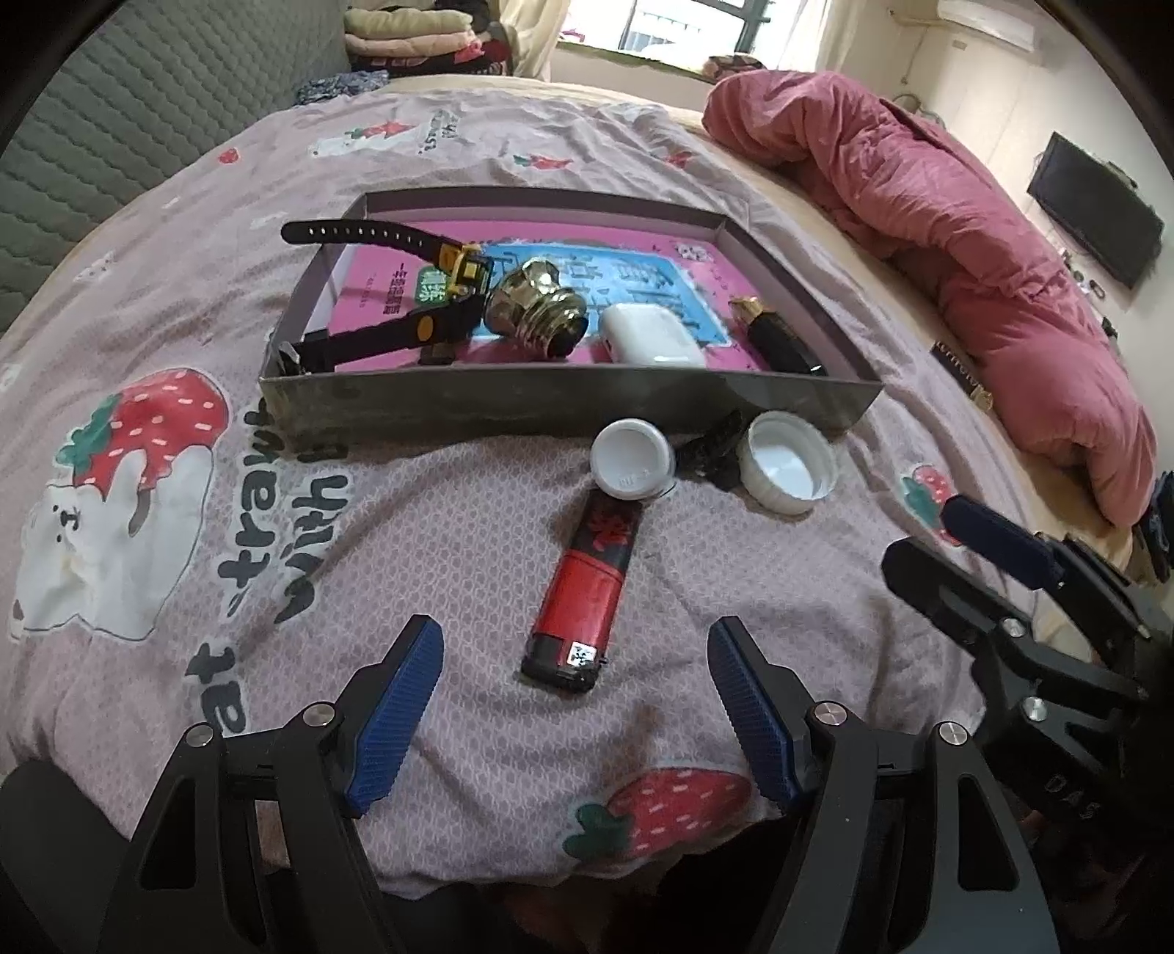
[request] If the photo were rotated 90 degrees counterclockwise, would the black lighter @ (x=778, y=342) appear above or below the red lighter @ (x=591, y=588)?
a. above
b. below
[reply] a
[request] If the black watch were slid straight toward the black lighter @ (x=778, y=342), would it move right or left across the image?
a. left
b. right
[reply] b
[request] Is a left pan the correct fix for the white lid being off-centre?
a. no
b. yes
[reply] a
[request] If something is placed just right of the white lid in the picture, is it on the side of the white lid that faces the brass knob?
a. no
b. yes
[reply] a
